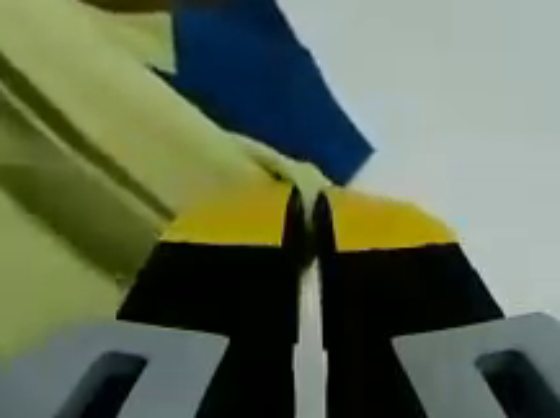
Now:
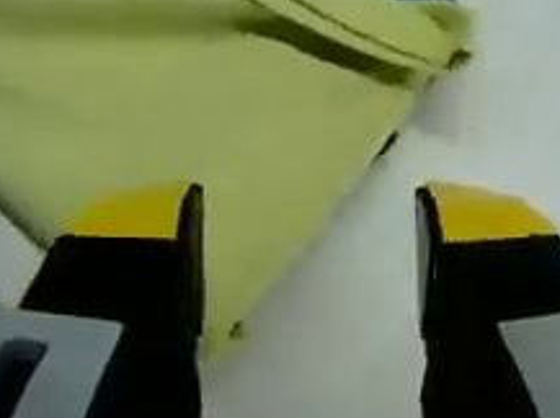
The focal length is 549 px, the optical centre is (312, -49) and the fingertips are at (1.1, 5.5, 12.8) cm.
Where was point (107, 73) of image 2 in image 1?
[0, 186]
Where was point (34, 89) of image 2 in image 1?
out of view
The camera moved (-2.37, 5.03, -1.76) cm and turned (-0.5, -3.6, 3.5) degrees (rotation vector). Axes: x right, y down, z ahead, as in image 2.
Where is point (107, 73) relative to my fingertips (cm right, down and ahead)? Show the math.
In image 1: (0, 186)
Lens distortion: too large to triangulate
Estimated depth: about 20.5 cm
Right of the camera: about -8.2 cm
Down from the camera: about 4.9 cm
From the fingertips = (right, down, depth) - fingertips = (-8.2, 4.9, 20.5) - (1.1, 5.5, 12.8) = (-9.3, -0.6, 7.7) cm
If I closed now, would that point be between the fingertips? no
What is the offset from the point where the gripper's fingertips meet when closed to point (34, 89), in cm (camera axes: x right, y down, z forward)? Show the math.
In image 1: out of view, so can't triangulate
Estimated depth: about 19.8 cm
Right of the camera: about -11.3 cm
Down from the camera: about 5.6 cm
From the fingertips = (right, down, depth) - fingertips = (-11.3, 5.6, 19.8) - (1.1, 5.5, 12.8) = (-12.4, 0.1, 7.0) cm
If I closed now, would that point be between the fingertips? no
